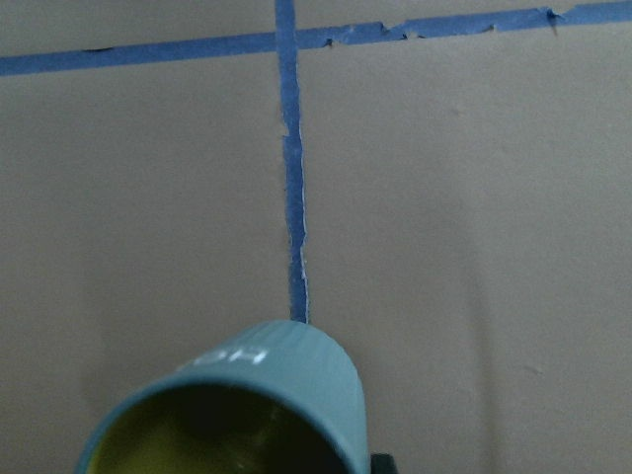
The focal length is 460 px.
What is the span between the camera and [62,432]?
225mm

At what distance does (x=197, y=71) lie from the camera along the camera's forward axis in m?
0.23

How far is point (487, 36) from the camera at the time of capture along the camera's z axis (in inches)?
8.49

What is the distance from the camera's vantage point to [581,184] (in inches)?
8.31

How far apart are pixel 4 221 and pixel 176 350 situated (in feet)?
0.36

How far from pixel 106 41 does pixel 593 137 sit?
0.24m

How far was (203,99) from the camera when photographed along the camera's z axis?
0.735ft

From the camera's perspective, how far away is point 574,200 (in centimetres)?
21.1

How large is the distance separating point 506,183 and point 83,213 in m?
0.21

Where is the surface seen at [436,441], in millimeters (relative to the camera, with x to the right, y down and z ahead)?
(56, 96, 212)

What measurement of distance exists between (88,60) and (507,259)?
22.7 centimetres

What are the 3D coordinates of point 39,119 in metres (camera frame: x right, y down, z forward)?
(-0.140, -0.058, 0.230)

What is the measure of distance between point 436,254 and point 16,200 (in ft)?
0.69

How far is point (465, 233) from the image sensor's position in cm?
21.4

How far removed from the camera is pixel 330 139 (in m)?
0.22

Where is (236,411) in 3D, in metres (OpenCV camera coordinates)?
(-0.037, 0.081, 0.210)

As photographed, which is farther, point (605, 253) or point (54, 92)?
point (54, 92)

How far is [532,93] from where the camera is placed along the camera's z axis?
0.21m

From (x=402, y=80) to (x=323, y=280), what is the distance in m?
0.10
